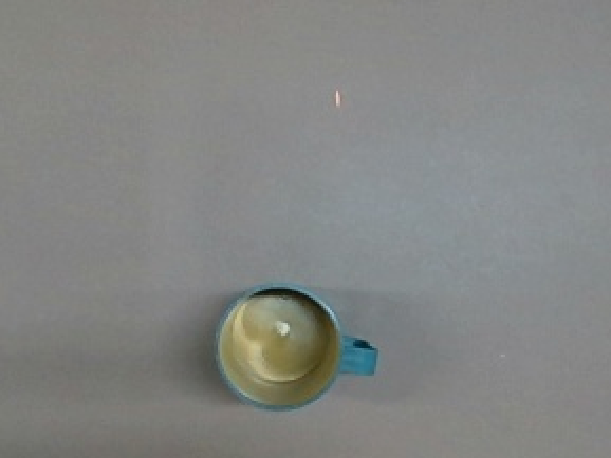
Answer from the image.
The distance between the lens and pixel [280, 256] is 0.618 m.
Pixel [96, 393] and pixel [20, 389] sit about 0.057 m from each other.
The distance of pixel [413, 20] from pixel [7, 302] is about 0.373 m.
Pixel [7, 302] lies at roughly 0.616 m from the camera.
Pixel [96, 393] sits 0.613 m from the camera.
